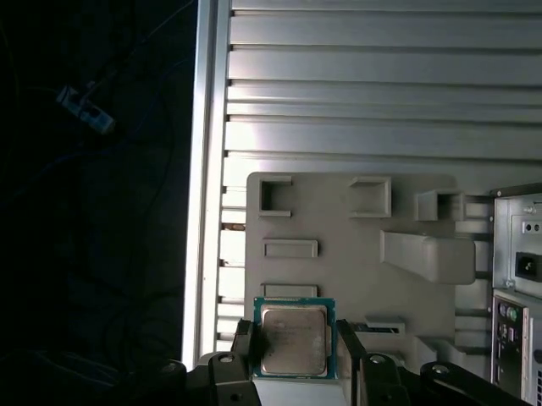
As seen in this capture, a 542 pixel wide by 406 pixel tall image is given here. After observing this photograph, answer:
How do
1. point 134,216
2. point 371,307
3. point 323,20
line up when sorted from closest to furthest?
point 371,307 → point 323,20 → point 134,216

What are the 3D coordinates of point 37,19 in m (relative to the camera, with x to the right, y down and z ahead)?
(-0.890, -0.733, 1.276)

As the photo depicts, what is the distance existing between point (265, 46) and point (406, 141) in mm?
187

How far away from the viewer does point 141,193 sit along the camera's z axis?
1222 millimetres

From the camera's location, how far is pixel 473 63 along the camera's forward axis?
35.7 centimetres

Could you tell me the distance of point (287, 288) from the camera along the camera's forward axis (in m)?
0.345

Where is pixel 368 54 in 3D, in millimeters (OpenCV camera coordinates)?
(109, -170, 365)

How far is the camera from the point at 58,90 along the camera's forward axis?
1257 mm

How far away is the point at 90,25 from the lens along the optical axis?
126.3 centimetres

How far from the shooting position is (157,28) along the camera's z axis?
1.245m

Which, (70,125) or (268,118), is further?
(70,125)

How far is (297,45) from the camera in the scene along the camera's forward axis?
37.1cm

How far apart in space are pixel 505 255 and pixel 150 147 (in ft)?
3.778

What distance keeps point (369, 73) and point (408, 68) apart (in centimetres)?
4.2

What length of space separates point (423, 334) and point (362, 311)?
0.066 meters

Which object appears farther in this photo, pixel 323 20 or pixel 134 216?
pixel 134 216

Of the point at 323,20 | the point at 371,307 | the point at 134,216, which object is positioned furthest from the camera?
the point at 134,216

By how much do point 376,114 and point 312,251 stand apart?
164mm

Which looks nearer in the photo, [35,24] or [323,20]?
[323,20]

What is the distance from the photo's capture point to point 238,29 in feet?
1.230

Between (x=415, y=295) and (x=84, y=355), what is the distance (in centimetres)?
128.6

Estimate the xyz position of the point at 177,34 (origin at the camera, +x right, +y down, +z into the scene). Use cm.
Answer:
(-34.2, -65.3, 123.9)

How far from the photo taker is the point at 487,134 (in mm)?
354
